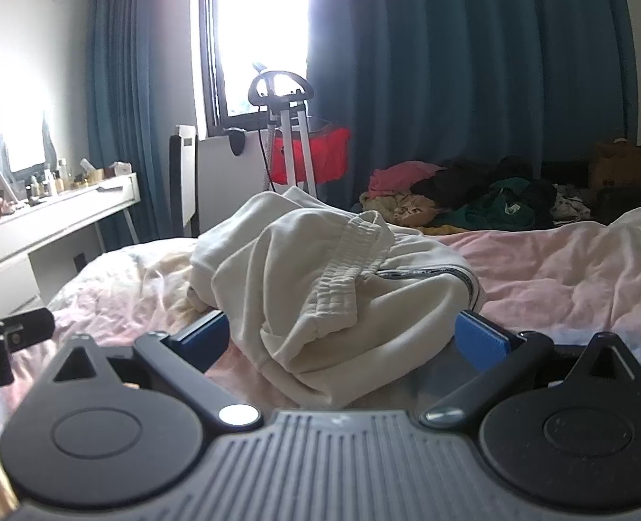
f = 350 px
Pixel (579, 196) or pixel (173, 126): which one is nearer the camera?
pixel (579, 196)

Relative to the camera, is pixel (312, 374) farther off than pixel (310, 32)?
no

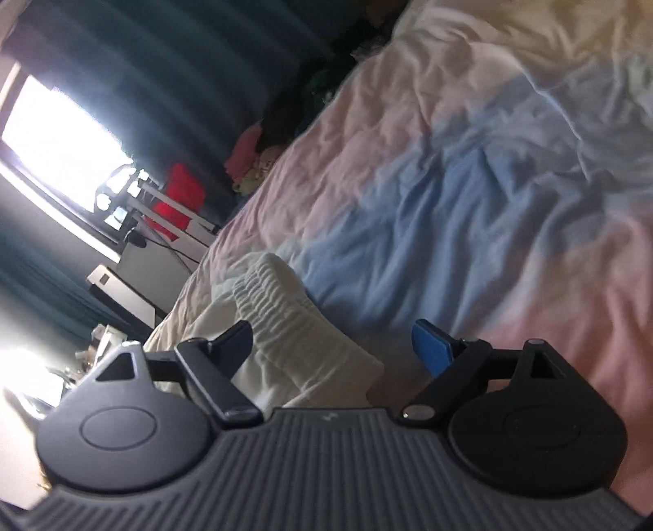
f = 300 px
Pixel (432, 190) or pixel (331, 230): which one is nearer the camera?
pixel (432, 190)

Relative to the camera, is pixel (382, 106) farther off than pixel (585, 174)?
yes

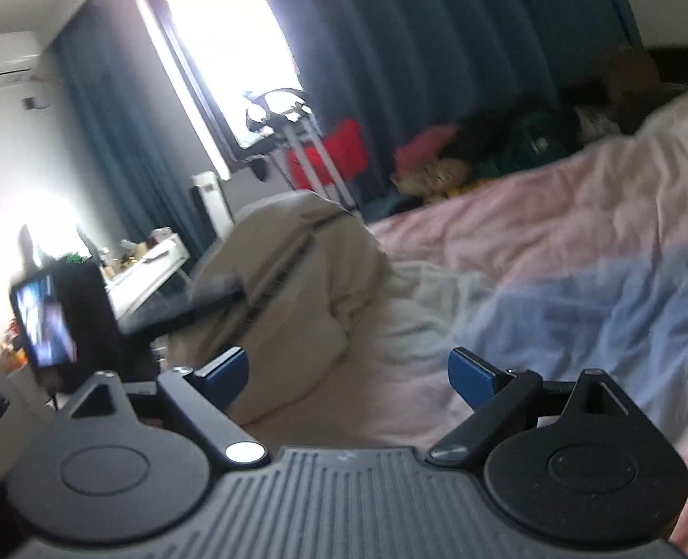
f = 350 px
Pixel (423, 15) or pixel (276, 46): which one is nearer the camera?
pixel (423, 15)

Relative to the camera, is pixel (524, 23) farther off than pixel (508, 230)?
yes

